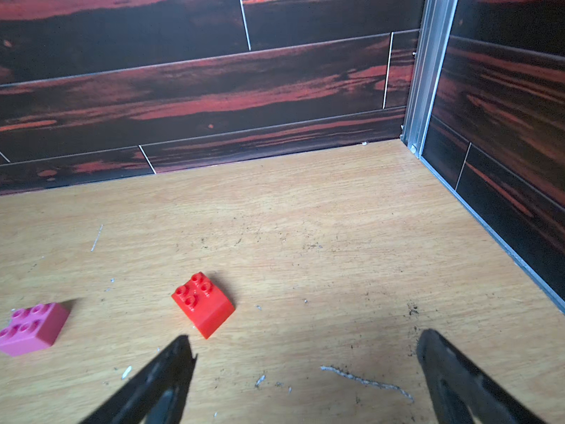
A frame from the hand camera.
Question: If image x increased to the left instead, would the x of the pink studded plastic brick seen at column 31, row 328 minus the x of the small red studded plastic brick seen at column 202, row 303 be positive or negative?
Answer: positive

Question: Suppose the camera faces due south. Is the pink studded plastic brick seen at column 31, row 328 on the east or west side of the small red studded plastic brick seen at column 202, row 303?
Answer: east

